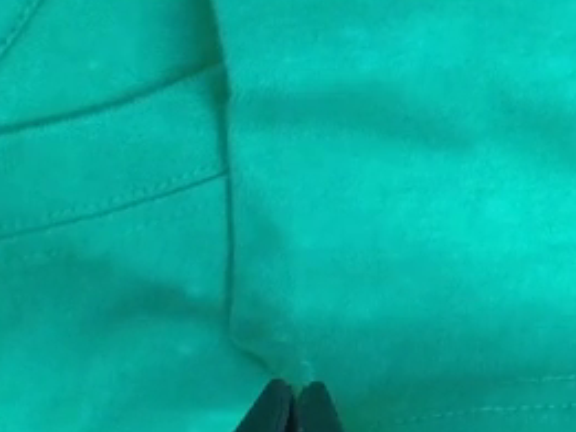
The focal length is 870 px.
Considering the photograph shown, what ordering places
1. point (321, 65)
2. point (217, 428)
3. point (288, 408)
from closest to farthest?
point (288, 408) < point (321, 65) < point (217, 428)

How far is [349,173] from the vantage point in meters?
0.160

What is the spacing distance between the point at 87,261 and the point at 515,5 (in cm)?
9.0

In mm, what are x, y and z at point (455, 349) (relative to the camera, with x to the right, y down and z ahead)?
(35, 28, 179)

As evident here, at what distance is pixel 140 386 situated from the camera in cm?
16.8

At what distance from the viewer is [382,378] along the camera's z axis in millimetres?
177

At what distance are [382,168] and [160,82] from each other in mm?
43

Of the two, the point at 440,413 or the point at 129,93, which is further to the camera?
the point at 440,413

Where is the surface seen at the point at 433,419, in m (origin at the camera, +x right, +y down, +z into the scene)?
(0.031, 0.043, 0.179)

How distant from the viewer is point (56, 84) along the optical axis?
148mm

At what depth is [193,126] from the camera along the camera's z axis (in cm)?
15.5

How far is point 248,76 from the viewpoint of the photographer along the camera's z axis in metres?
0.149

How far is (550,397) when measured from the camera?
0.602 ft

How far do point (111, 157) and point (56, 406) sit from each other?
0.165 feet

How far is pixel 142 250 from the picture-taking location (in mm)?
161

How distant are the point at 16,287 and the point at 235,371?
44mm

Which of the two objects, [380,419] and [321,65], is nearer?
[321,65]

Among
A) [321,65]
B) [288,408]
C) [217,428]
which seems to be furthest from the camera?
[217,428]

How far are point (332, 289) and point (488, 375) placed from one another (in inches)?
1.65

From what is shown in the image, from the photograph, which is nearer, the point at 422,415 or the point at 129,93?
the point at 129,93

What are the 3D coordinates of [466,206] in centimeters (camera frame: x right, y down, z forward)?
(3.5, -0.2, 16.7)

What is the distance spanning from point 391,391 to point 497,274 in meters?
0.033

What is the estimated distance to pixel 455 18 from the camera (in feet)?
0.506
